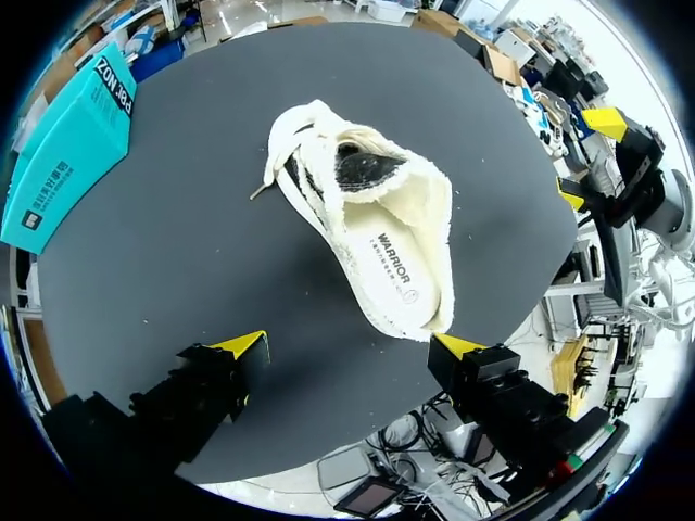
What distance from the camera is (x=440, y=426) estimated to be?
719mm

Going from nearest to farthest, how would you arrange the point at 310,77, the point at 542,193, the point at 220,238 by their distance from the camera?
the point at 220,238 → the point at 310,77 → the point at 542,193

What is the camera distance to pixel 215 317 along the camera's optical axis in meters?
0.190

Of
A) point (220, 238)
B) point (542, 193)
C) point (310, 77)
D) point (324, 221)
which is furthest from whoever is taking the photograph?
point (542, 193)

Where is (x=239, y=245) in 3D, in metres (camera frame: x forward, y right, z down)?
(0.207, -0.108, -0.008)

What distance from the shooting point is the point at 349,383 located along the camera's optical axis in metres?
0.205

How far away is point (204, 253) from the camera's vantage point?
0.198 m

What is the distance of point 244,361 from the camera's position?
0.260 feet

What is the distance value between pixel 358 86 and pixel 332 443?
0.466m

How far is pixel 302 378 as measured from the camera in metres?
0.198

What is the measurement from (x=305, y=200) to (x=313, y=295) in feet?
0.291

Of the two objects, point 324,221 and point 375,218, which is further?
point 375,218

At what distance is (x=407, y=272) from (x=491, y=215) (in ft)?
0.572

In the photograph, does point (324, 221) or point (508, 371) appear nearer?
point (508, 371)

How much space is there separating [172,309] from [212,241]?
8.7cm

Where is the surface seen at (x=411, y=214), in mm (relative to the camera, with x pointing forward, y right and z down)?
(181, 50, -33)

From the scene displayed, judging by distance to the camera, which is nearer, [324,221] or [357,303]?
[324,221]

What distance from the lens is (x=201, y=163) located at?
0.211 meters

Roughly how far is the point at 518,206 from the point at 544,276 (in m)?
0.130

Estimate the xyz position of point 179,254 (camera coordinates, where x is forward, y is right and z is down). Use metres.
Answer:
(0.192, -0.177, 0.000)

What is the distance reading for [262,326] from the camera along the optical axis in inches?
7.84

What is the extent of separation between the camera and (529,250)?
0.939 ft

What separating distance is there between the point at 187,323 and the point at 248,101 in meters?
0.283
